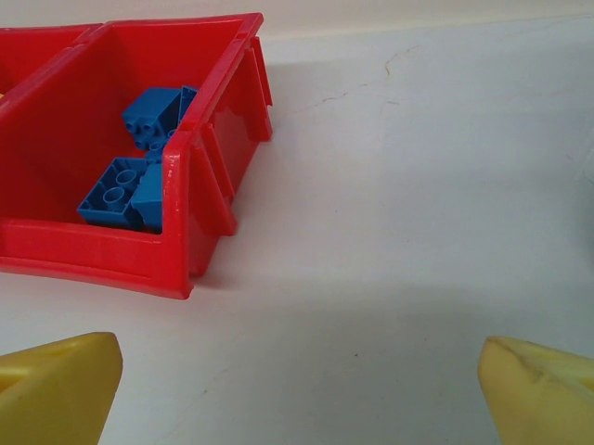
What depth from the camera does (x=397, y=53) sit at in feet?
1.08

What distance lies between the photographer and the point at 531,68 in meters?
0.29

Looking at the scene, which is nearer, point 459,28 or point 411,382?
point 411,382

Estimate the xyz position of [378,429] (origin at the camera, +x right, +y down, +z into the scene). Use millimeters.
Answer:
(33, 83, 144)

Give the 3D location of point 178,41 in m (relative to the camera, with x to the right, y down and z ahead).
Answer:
(-0.081, -0.125, 0.250)

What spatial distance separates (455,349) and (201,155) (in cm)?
14.2

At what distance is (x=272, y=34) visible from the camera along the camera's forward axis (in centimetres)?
38.8

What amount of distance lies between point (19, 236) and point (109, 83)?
135 mm

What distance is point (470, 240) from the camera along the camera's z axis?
195 millimetres

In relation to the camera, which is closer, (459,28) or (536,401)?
(536,401)

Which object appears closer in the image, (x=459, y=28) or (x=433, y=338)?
(x=433, y=338)

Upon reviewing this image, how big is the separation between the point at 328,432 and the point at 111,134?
0.24 metres

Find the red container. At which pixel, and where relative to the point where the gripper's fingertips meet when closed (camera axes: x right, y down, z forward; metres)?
[111,255], offset (-0.085, -0.019, 0.071)

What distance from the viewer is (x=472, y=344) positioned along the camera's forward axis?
160 millimetres

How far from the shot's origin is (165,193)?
0.503ft

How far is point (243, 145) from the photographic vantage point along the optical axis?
0.24 m

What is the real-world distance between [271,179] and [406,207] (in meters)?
0.09

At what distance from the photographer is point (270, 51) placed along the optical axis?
1.199 feet

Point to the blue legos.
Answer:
[140, 177]
